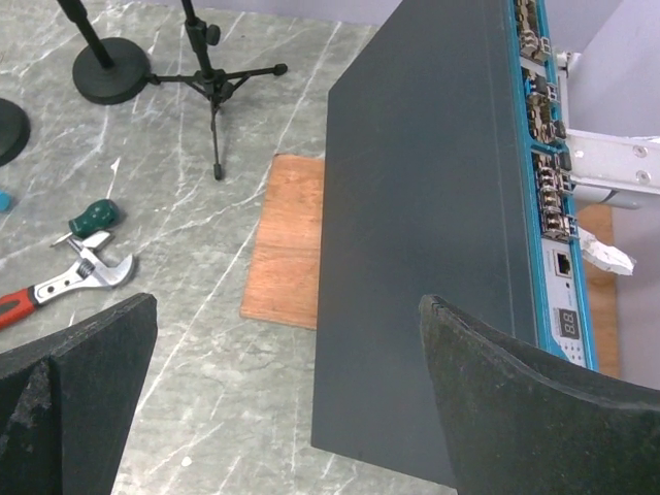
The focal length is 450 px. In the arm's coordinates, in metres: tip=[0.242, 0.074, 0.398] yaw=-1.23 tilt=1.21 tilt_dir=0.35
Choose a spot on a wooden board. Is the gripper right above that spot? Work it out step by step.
Wooden board: pixel (279, 299)
Going straight down, the gripper lands at: (307, 372)
Offset right in the image: about -0.033 m
Offset up in the image: about 0.083 m
Image right, in the arm's axes = (cos(yaw), sin(yaw)) = (cos(-1.23), sin(-1.23)) = (0.334, -0.942)
Image up, in the arm's axes = (-sin(yaw), cos(yaw)) = (0.942, 0.334)
Move = offset right * image right + offset up * image up = -0.033 * (0.334, -0.942) + 0.083 * (0.942, 0.334) = (0.067, 0.059) m
New position = tip + move = (0.242, 0.074) + (0.067, 0.059) = (0.309, 0.133) m
Distance to move = sqrt(0.067^2 + 0.059^2) = 0.089 m
Lined up (within 0.02 m)? 0.089 >= 0.02, so no
